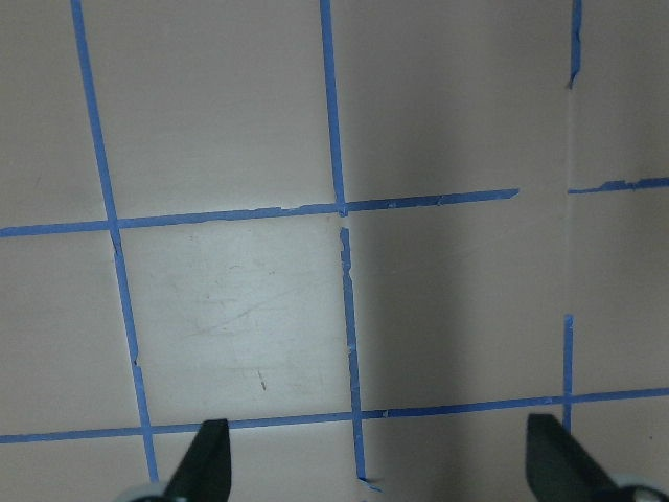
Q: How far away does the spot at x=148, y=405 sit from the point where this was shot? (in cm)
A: Roughly 54.7 cm from the viewpoint.
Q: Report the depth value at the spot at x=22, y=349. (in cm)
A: Roughly 53.2 cm from the viewpoint.
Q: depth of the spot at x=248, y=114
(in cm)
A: Its depth is about 48.6 cm.
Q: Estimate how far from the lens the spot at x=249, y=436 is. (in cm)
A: Maybe 55.7 cm.
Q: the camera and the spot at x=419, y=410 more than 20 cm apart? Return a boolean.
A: true
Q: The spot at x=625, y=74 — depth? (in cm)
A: Depth: 48.3 cm.
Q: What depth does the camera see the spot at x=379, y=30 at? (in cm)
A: Depth: 47.2 cm.
